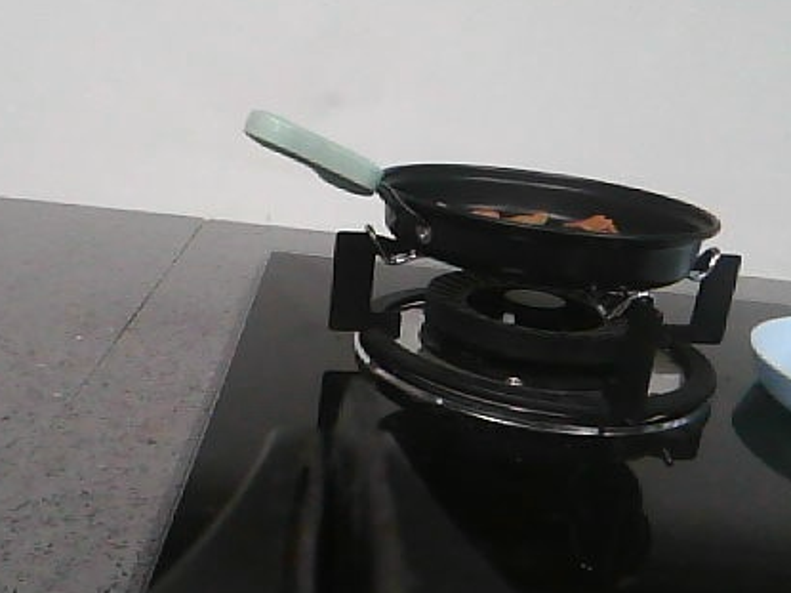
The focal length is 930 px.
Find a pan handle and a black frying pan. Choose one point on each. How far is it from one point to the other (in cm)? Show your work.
Pan handle: at (345, 168), depth: about 39.1 cm
Black frying pan: at (668, 250), depth: about 39.5 cm
Offset across the image: about 14.0 cm
Depth offset = 39.5 - 39.1 = 0.4 cm
Total distance = sqrt(offset across the image^2 + depth offset^2) = sqrt(14.0^2 + 0.4^2) = 14.0 cm
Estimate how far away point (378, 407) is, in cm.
41.8
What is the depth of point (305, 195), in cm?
74.3
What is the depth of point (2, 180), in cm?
74.5
